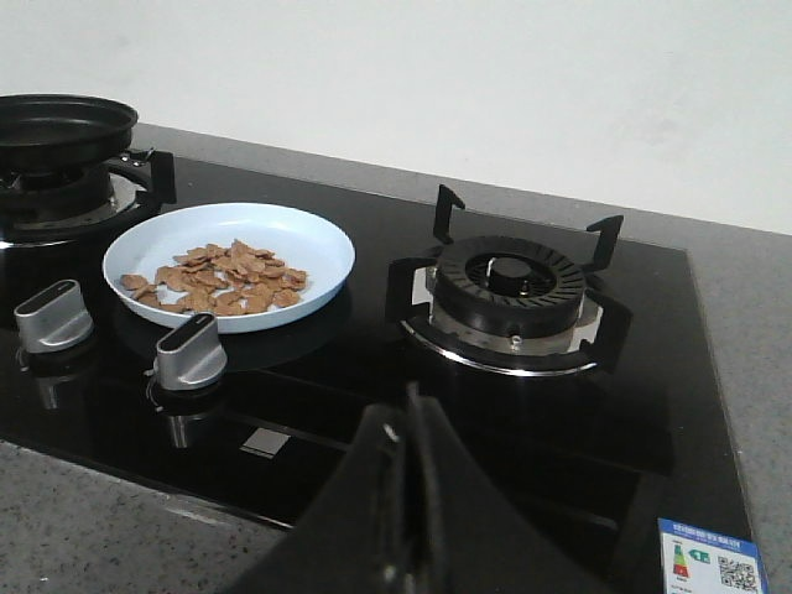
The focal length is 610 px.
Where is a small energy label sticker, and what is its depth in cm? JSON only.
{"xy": [708, 556], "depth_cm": 28.9}
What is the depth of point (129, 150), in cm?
55.4
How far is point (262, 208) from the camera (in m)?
0.545
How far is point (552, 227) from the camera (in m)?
0.604
